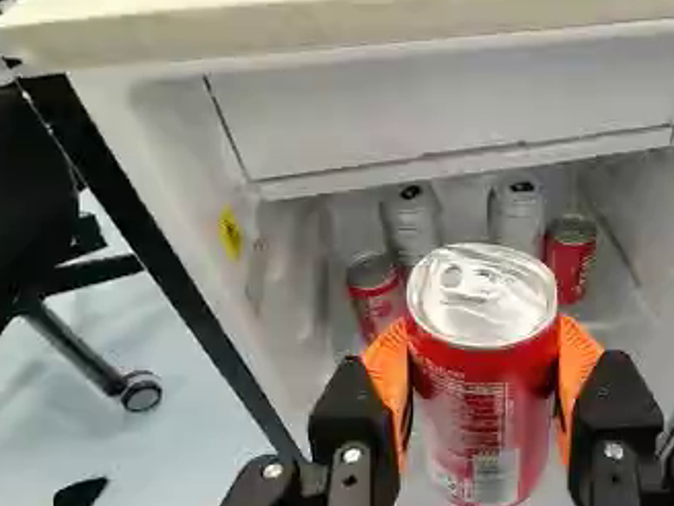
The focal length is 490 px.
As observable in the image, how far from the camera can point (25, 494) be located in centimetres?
99.3

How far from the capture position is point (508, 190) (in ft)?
1.499

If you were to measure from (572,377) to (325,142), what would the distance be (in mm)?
215

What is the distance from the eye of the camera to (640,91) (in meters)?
0.281

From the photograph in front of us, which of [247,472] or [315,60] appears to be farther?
[315,60]

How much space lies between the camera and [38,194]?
816mm

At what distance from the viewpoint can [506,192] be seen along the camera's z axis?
1.501ft

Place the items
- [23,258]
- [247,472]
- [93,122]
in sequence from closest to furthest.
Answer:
[247,472] < [93,122] < [23,258]

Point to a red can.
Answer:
(483,381)

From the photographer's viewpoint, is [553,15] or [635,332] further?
[635,332]

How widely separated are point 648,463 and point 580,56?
9.12 inches

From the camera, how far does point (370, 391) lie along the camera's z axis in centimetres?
15.1

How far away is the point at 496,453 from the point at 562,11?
0.638 ft

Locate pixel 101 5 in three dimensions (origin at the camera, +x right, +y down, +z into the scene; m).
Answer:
(-0.090, -0.099, 0.230)

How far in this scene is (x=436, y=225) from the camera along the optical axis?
48.8 centimetres

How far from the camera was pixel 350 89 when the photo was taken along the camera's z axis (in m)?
0.278

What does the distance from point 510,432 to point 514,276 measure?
5.8cm

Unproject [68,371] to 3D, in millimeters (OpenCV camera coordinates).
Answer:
(-515, 238, 1178)
